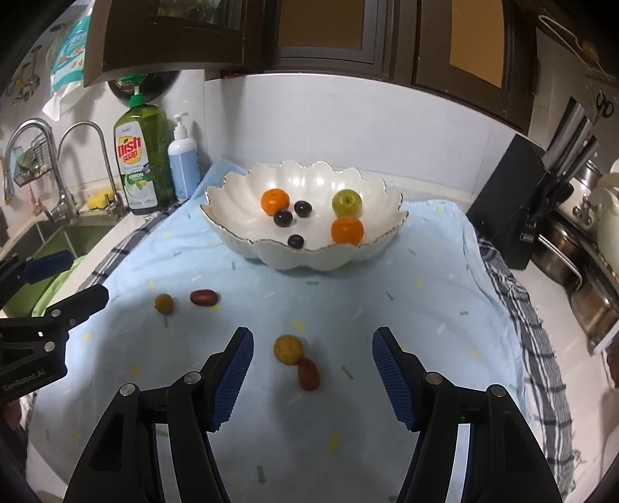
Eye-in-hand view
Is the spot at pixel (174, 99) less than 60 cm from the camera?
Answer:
Yes.
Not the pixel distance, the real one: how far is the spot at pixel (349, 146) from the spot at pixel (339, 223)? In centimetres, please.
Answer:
Around 20.5 cm.
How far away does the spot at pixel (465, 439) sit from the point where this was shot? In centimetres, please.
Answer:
Around 13.3 cm.
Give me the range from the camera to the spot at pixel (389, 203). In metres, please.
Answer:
Around 0.334 m.
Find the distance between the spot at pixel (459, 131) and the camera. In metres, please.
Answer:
Around 0.357 m.
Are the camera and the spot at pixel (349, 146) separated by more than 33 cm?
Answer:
Yes.
